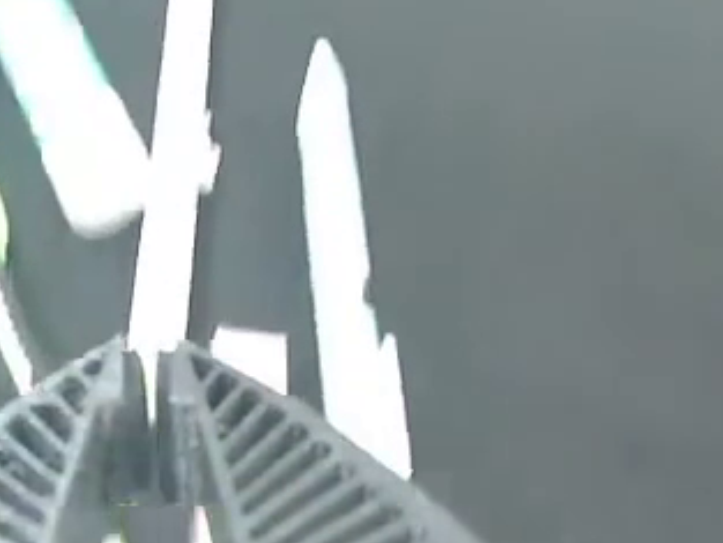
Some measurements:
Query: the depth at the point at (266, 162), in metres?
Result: 0.259 metres from the camera.
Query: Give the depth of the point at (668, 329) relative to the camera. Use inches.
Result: Maybe 10.2 inches.
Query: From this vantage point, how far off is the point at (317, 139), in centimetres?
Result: 26.4 centimetres or so.
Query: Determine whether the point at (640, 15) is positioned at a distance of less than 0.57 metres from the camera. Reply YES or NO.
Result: YES
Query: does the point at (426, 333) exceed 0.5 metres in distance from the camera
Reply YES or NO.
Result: NO
